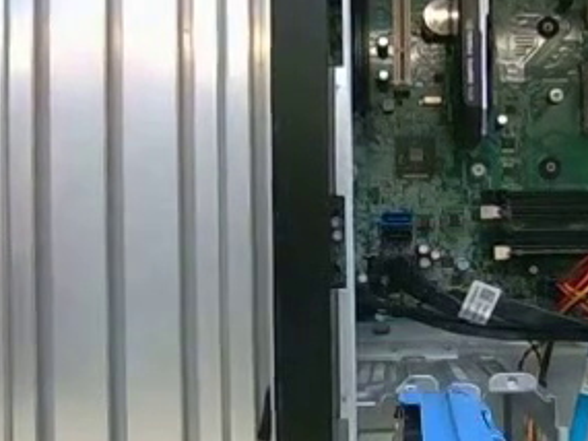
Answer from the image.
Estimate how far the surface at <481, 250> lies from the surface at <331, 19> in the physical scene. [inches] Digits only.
7.2
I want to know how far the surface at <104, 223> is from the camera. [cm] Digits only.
46.4
